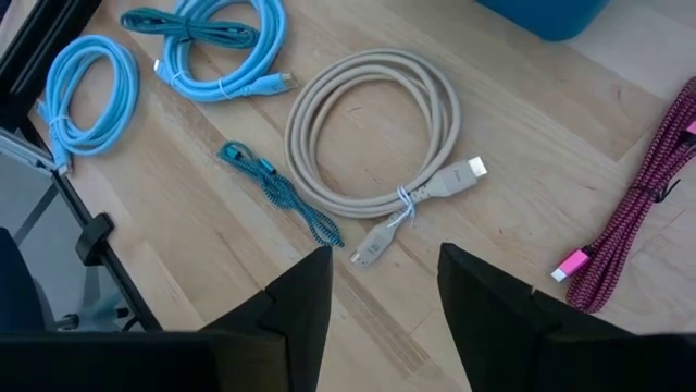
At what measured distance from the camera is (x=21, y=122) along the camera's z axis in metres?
0.474

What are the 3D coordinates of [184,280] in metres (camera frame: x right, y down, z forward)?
(-0.164, 0.081, 0.351)

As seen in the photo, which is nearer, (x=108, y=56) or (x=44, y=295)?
(x=108, y=56)

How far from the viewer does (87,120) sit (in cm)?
43.2

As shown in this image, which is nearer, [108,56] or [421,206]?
[421,206]

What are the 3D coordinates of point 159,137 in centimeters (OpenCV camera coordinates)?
(-20.9, -6.7, 38.7)

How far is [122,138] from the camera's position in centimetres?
40.7

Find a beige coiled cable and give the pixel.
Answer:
[375,136]

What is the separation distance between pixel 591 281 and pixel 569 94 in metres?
0.130

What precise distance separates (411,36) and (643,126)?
0.181 m

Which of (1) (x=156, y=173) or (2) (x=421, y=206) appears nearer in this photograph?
(2) (x=421, y=206)

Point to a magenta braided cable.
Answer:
[643, 207]

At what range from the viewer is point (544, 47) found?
260 millimetres

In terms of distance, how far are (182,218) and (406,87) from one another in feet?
0.837

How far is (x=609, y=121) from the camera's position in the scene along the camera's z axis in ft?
0.788

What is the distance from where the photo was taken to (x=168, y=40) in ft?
1.214

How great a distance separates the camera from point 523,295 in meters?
0.072

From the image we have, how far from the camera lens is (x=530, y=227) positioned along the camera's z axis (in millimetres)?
250

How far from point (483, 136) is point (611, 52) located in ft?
0.330
